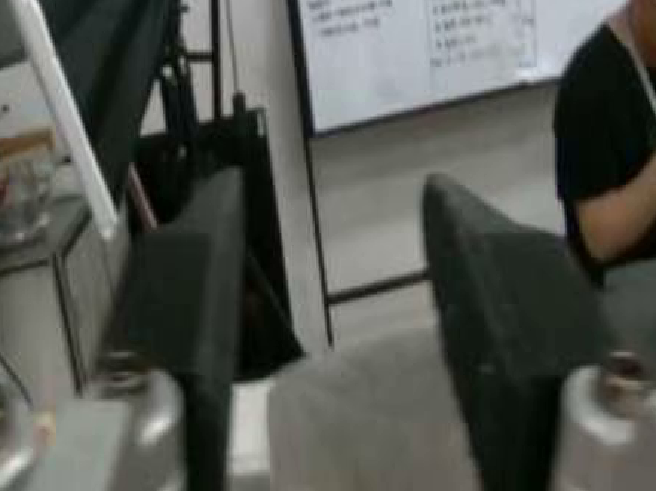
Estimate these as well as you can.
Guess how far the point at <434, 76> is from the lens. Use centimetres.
About 251.7 cm from the camera.

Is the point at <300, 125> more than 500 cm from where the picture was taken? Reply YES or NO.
NO

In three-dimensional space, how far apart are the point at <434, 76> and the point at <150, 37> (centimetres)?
My estimate is 149.4 cm.

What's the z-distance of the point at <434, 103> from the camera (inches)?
The point at <434, 103> sits about 99.8 in away.

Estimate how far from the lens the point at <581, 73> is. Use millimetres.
The camera is 1778 mm from the point at <581, 73>.

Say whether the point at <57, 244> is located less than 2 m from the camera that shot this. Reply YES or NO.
YES

